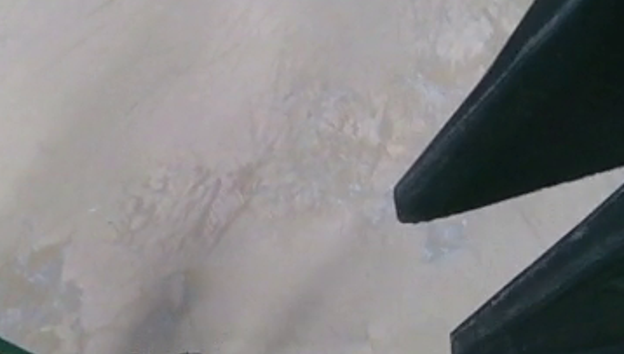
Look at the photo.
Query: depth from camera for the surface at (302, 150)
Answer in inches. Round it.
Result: Approx. 19 inches
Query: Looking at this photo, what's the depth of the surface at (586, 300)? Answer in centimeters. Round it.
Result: Approx. 15 centimeters
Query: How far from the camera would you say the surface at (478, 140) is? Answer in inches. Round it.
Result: Approx. 8 inches
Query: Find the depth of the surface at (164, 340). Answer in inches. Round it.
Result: Approx. 16 inches
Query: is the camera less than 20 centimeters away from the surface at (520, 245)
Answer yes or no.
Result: No
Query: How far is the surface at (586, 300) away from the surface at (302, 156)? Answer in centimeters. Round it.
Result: Approx. 32 centimeters
